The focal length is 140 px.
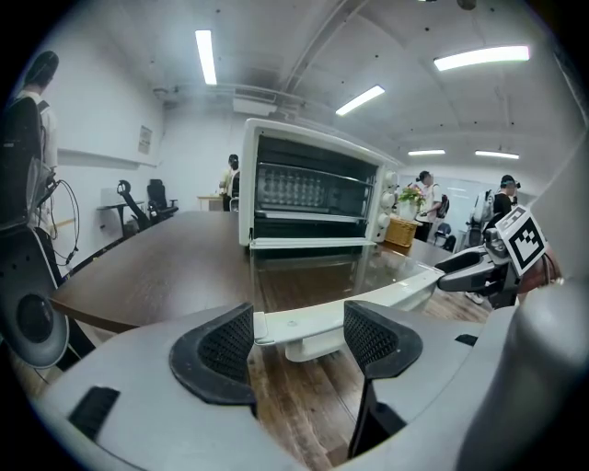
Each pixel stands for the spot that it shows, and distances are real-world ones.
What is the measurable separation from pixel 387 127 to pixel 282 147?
4.98 meters

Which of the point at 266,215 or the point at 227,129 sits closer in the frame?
the point at 266,215

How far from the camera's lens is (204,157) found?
8.912ft

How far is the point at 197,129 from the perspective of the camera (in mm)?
2411

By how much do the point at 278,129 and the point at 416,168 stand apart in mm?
6197

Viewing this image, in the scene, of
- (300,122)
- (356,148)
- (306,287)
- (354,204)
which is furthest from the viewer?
(300,122)

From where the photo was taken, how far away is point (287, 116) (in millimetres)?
2784

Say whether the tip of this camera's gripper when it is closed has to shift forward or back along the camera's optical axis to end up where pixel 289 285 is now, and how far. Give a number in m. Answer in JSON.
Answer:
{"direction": "forward", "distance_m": 0.093}

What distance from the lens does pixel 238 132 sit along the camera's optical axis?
2813 mm

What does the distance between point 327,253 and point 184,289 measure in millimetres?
292

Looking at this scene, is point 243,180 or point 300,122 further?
point 300,122

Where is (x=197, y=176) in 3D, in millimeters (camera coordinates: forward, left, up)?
(2785, 2462, 1410)

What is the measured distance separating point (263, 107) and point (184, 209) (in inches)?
120.77

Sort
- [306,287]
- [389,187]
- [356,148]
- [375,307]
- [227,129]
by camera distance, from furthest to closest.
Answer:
[227,129], [389,187], [356,148], [306,287], [375,307]

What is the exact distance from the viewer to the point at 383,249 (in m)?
0.41

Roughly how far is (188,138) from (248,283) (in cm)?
413.1

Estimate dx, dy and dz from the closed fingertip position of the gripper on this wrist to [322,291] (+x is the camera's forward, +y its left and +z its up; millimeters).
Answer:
(44, -19, -13)

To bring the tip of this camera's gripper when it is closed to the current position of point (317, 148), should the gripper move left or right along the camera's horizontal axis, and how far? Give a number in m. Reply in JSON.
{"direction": "right", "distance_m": 0.032}

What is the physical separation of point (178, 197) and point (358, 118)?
17.110 ft

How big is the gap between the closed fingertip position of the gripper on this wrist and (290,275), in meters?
0.12

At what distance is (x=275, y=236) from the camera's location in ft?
1.02

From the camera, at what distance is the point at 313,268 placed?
0.26m

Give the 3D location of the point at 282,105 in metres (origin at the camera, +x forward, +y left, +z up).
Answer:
(2.522, 0.382, 2.980)

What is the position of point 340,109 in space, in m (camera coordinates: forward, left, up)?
(2.271, -0.861, 2.601)

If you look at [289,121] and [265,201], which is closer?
[265,201]

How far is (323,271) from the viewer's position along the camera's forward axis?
249 mm

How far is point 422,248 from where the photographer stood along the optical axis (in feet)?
1.53
